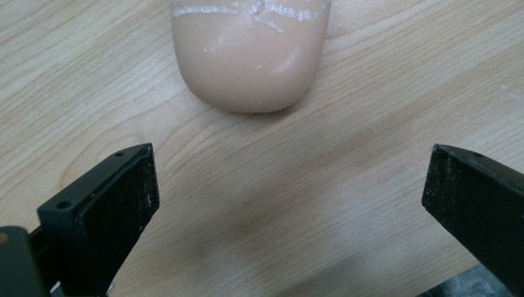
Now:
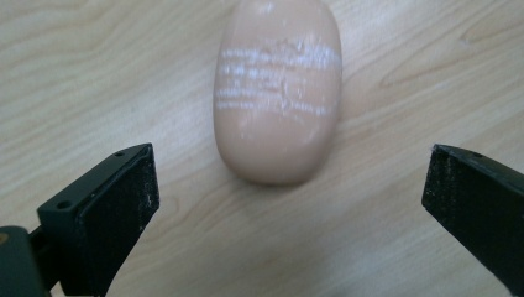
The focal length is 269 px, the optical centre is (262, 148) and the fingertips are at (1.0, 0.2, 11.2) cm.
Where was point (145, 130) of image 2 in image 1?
[97, 56]
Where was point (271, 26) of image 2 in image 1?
out of view
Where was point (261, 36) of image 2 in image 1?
out of view
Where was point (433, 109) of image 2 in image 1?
[448, 20]
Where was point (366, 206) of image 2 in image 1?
[359, 140]
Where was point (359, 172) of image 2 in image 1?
[353, 100]
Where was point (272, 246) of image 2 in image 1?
[252, 186]
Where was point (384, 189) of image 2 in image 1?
[383, 120]
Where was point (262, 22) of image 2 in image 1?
out of view
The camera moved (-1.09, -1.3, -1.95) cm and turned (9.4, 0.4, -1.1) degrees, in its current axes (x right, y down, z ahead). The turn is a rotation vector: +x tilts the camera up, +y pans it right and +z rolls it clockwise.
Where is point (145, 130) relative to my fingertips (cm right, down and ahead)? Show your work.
Match in image 1: (97, 56)
Lens distortion: small
Without the rotation = (97, 56) rotated by (-9.4, -0.4, 1.1) degrees = (103, 100)
Disparity in x = 103 − 145 = -42 px
Pixels from centre = 103 − 262 = -159 px
Depth = (focal length × move right − pixels from centre × move ahead) ÷ disparity = (269 × (-1.09) − (-159) × (-1.95)) ÷ (-42) = (-293.21 − 310.05) ÷ (-42) = -603.26 ÷ (-42) = 14.4 cm
Right of the camera = (x − centre x) × depth ÷ focal length = (145 − 262) × 14.4 ÷ 269 = -6.3 cm
Down from the camera = (y − centre y) × depth ÷ focal length = (130 − 148) × 14.4 ÷ 269 = -1.0 cm
From the fingertips = (right, down, depth) − fingertips = (-6.3, -1.0, 14.4) − (1.0, 0.2, 11.2) = (-7.3, -1.2, 3.2) cm
Would the fingertips close on that exact spot? no
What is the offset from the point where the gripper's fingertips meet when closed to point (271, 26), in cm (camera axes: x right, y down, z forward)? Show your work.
Match in image 1: out of view, so can't triangulate
Depth by eye ≈ 11.7 cm
Right of the camera = (x − centre x) × depth ÷ focal length = (271 − 262) × 11.7 ÷ 269 = 0.4 cm
Down from the camera = (y − centre y) × depth ÷ focal length = (26 − 148) × 11.7 ÷ 269 = -5.3 cm
From the fingertips = (right, down, depth) − fingertips = (0.4, -5.3, 11.7) − (1.0, 0.2, 11.2) = (-0.6, -5.5, 0.5) cm
Would the fingertips close on that exact spot? no
